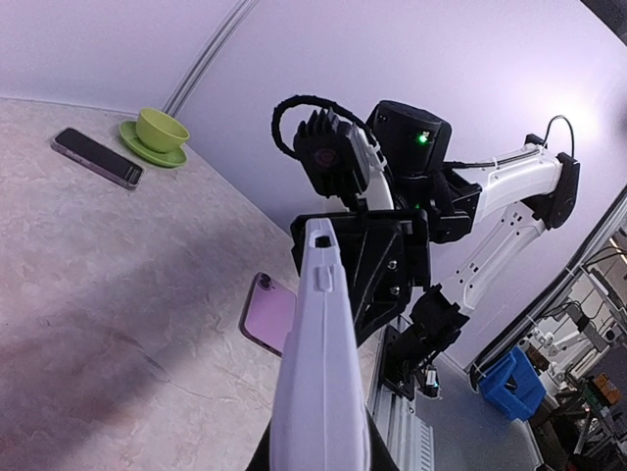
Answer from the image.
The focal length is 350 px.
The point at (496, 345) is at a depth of 73.0 cm.
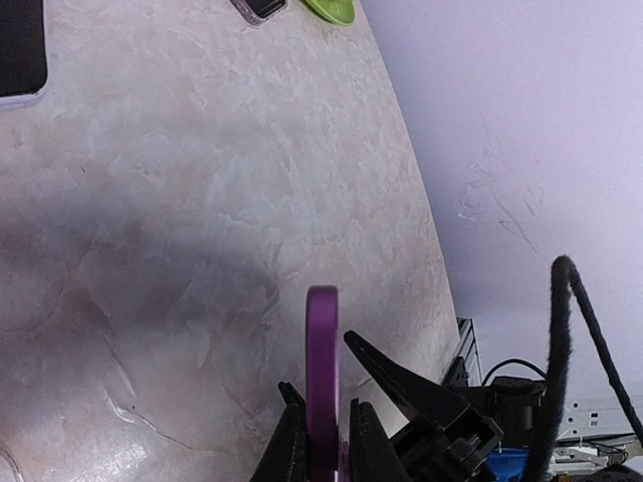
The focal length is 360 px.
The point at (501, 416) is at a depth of 35.6 cm.
